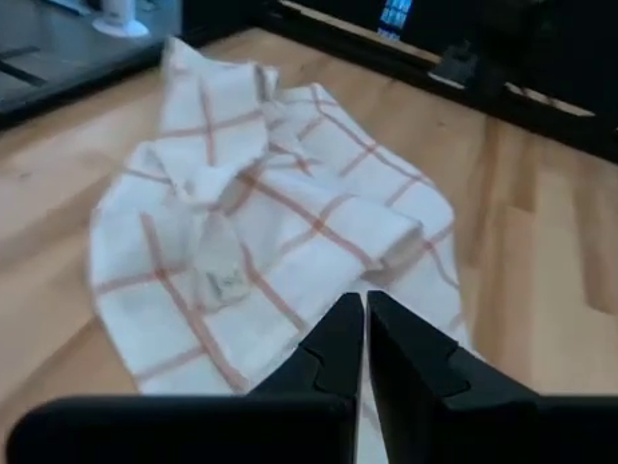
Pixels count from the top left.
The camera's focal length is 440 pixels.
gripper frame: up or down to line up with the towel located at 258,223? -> Go down.
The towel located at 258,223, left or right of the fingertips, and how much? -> About 65 millimetres to the left.
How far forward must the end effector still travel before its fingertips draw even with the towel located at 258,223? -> Something like 226 millimetres.
